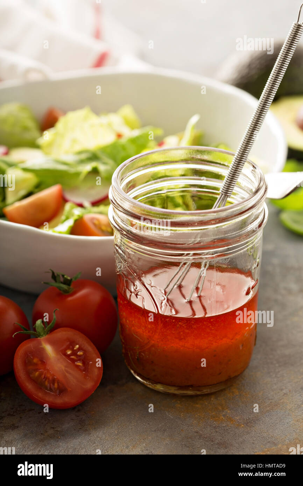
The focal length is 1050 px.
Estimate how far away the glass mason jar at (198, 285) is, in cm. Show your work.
Endpoints: (189, 146), (187, 394)
True size ≈ 11.3 cm
Apparent size = √((189 − 187)² + (394 − 146)²) = 248 px
Distance = focal length × true size ÷ apparent size = 1050 × 11.3 ÷ 248 = 47.8 cm
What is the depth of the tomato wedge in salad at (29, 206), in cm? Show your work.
Endpoints: (5, 217), (62, 191)
True size ≈ 3.4 cm
Apparent size = √((62 − 5)² + (217 − 191)²) = 63 px
Distance = focal length × true size ÷ apparent size = 1050 × 3.4 ÷ 63 = 56.7 cm
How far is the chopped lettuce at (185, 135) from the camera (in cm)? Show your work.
Endpoints: (159, 147), (199, 115)
True size ≈ 3.1 cm
Apparent size = √((199 − 159)² + (147 − 115)²) = 51 px
Distance = focal length × true size ÷ apparent size = 1050 × 3.1 ÷ 51 = 63.8 cm
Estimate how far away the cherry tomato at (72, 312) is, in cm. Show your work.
Endpoints: (38, 296), (116, 329)
True size ≈ 4.1 cm
Apparent size = √((116 − 38)² + (329 − 296)²) = 85 px
Distance = focal length × true size ÷ apparent size = 1050 × 4.1 ÷ 85 = 50.6 cm
